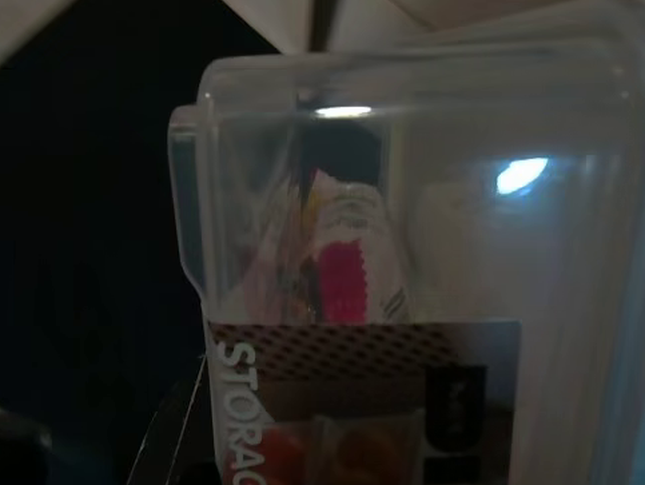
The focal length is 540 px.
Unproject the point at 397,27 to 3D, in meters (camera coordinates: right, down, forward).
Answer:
(0.124, -0.357, 0.870)

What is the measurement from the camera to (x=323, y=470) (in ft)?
0.28

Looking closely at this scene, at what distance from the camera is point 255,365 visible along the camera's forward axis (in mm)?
82

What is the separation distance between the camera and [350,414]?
8.5cm

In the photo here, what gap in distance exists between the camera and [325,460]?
0.09 meters

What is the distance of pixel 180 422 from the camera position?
0.08m

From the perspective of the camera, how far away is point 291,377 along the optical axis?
0.08 meters

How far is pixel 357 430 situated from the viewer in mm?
85

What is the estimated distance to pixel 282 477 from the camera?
0.08 m

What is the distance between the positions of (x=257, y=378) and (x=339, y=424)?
0.050 feet

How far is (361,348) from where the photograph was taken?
0.275ft

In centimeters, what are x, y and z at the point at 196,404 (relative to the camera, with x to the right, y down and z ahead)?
(-1.9, 2.4, 8.2)

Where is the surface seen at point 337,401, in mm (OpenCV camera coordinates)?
(2, 25, 85)
